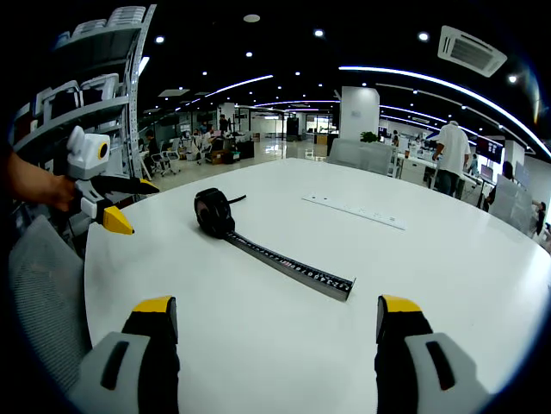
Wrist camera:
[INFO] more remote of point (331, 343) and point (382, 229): Point (382, 229)
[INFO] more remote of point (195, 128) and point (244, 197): Point (195, 128)
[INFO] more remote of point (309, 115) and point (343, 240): Point (309, 115)
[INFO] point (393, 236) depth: 342 mm
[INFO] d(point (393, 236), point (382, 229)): 34 mm
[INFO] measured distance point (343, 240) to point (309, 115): 5771 mm
